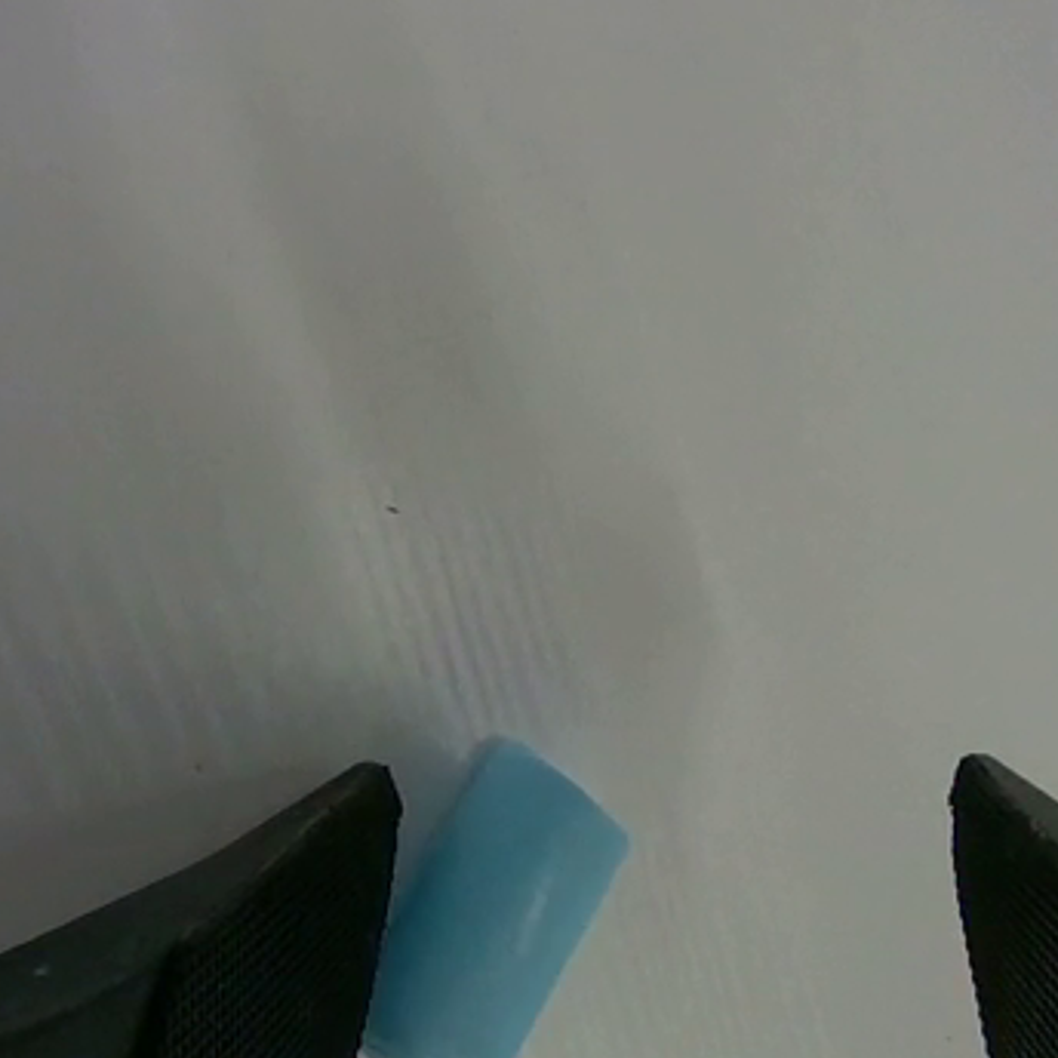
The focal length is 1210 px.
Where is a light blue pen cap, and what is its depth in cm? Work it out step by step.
Pixel: (490, 918)
Endpoints: (399, 879), (561, 968)
Size in pixels = √((561 - 399)² + (968 - 879)²) = 185 px
Actual size ≈ 2.3 cm
Depth = focal length · actual size / size in pixels = 1210 · 2.3 / 185 = 15.0 cm
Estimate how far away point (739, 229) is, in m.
0.20
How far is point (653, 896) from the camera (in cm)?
18.4
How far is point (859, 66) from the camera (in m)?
0.22
